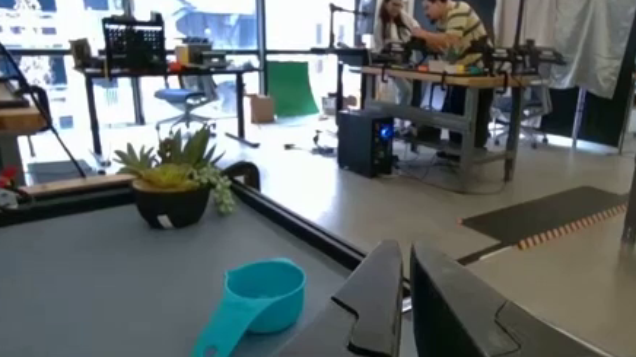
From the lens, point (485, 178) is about 360 centimetres away.
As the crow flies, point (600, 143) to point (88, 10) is 482 centimetres.
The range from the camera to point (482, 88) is 323 centimetres.
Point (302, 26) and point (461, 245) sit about 325 centimetres from each other.
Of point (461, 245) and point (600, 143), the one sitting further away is point (600, 143).
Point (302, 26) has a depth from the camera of 492 centimetres.
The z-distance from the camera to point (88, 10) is 402 centimetres.
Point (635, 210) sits 233 centimetres from the camera.
